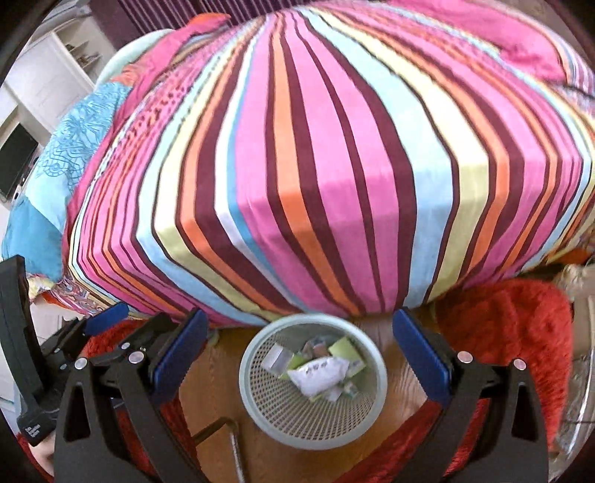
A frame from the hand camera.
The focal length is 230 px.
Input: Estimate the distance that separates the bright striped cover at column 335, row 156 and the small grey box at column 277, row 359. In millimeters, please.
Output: approx 371 millimeters
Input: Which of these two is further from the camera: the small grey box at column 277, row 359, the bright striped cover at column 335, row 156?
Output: The small grey box.
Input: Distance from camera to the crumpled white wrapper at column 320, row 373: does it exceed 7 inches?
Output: yes
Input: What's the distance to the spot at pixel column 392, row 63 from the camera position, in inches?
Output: 7.3 inches, roughly.
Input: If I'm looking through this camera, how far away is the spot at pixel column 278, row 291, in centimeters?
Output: 25.7 centimeters from the camera.
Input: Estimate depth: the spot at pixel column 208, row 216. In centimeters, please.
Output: The depth is 17.7 centimeters.
